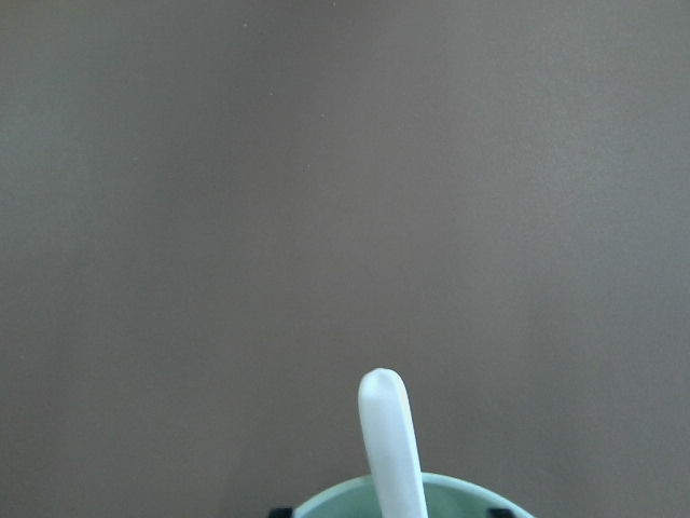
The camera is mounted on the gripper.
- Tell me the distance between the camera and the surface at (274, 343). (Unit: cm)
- Looks like 25.4 cm.
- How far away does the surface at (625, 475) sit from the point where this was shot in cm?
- Roughly 21.0 cm from the viewpoint.
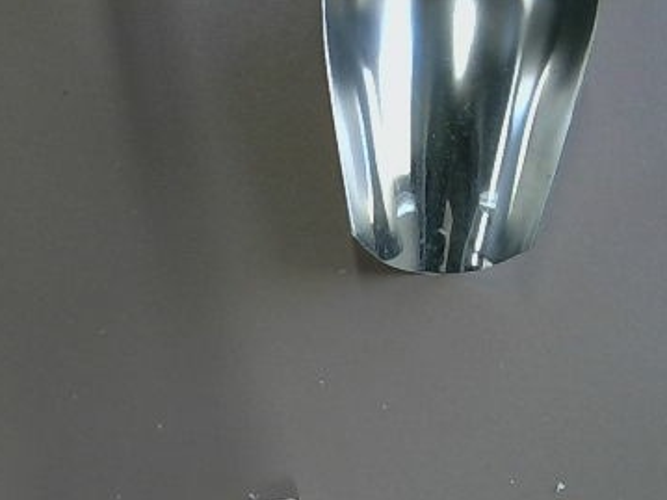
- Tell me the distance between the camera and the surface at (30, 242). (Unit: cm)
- Looks like 34.4 cm.
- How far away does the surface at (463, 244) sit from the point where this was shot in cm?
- Roughly 32.6 cm from the viewpoint.
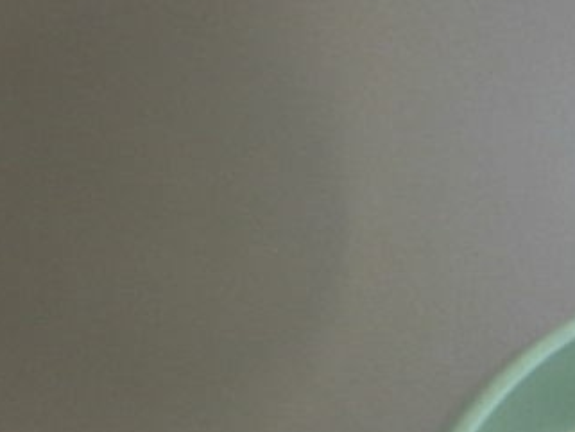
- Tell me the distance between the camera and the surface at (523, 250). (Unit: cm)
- Looks like 31.9 cm.
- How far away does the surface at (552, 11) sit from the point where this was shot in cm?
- Roughly 32.9 cm from the viewpoint.
